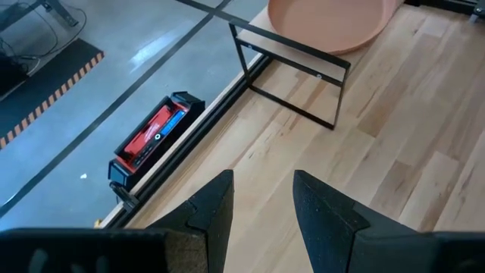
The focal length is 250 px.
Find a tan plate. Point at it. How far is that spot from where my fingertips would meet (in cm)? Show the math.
Where the fingertips would meet: at (266, 181), depth ~ 11.0 cm
Tan plate: at (332, 25), depth ~ 38.5 cm
Ahead = object depth - fingertip depth = 38.5 - 11.0 = 27.5 cm
Right of the fingertips ~ 12.9 cm
Down from the fingertips ~ -19.8 cm
Distance = sqrt(ahead**2 + right**2 + down**2) = sqrt(27.5**2 + 12.9**2 + (-19.8)**2) = 36.3 cm
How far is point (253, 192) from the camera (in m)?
0.437
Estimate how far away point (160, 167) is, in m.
0.479
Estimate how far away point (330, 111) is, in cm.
48.5
